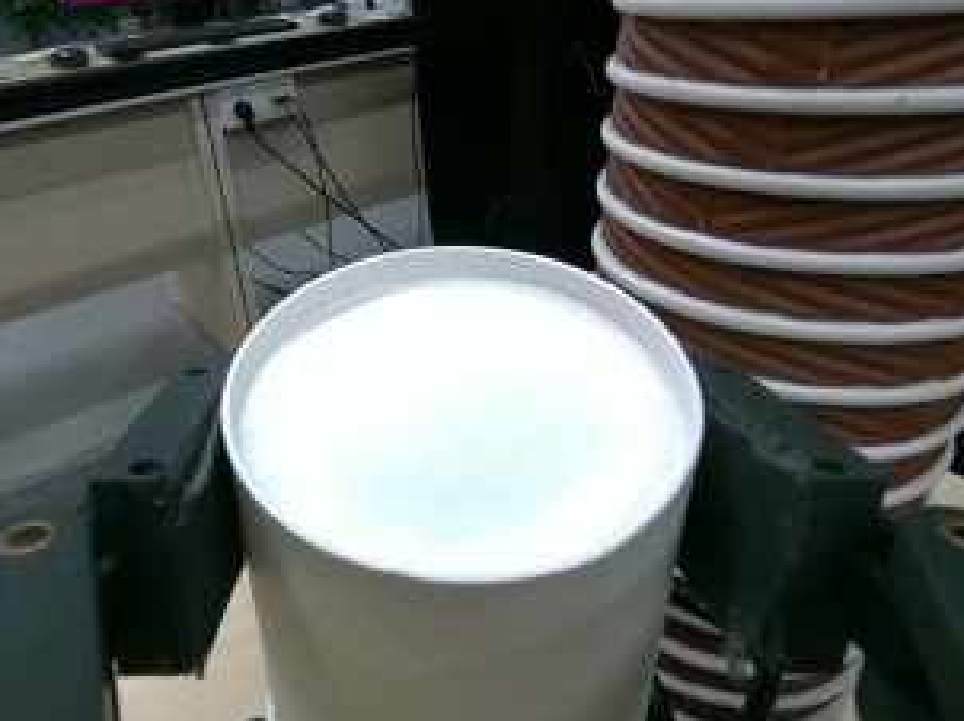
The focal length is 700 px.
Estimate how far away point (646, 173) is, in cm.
14.1
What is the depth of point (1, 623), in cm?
5.6
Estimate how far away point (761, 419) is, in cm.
8.0
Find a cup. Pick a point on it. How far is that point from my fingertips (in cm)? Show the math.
Where the fingertips would meet: at (454, 394), depth ≈ 11.4 cm
Cup: at (464, 393), depth ≈ 8.6 cm
Forward = object depth − fingertip depth = 8.6 − 11.4 = -2.8 cm
Right of the fingertips ≈ -0.1 cm
Down from the fingertips ≈ -0.2 cm
Total distance = √(forward² + right² + down²) = √((-2.8)² + (-0.1)² + (-0.2)²) = 2.8 cm
